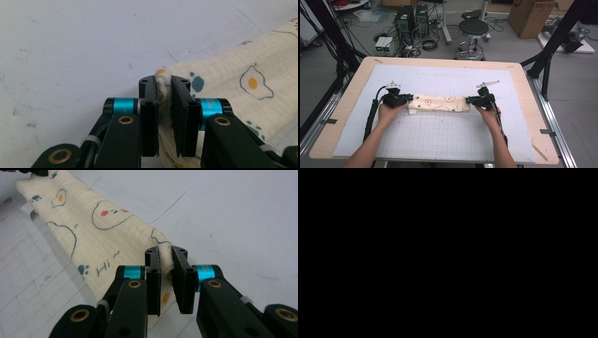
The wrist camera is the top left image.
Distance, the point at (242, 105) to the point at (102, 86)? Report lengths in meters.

approx. 0.106 m

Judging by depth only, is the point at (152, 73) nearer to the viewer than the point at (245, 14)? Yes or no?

yes

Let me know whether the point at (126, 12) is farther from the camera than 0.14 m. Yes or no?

yes

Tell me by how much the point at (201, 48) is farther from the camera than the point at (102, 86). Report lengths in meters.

approx. 0.050 m

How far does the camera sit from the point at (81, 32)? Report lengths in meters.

approx. 0.167 m

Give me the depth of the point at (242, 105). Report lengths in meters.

approx. 0.135 m

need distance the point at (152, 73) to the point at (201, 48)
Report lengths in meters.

approx. 0.067 m

